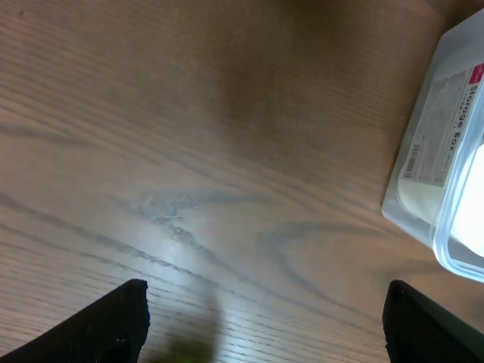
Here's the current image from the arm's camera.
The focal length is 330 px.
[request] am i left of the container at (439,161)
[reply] Yes
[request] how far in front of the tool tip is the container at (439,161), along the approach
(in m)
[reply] 0.116 m
